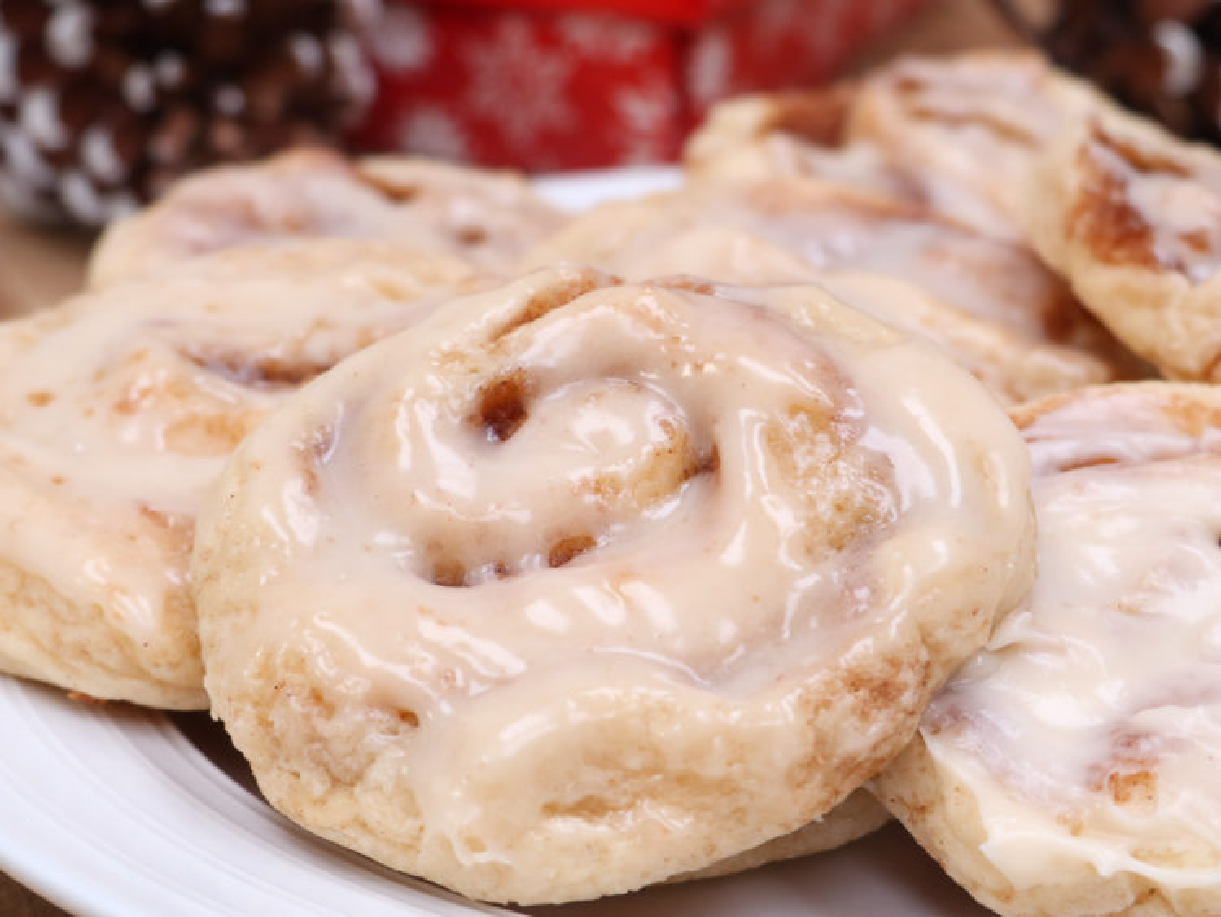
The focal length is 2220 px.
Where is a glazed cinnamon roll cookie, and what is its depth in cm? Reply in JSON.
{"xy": [603, 575], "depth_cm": 19.2}
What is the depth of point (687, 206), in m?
0.246
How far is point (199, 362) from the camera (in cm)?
22.0
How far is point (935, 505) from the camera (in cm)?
19.3
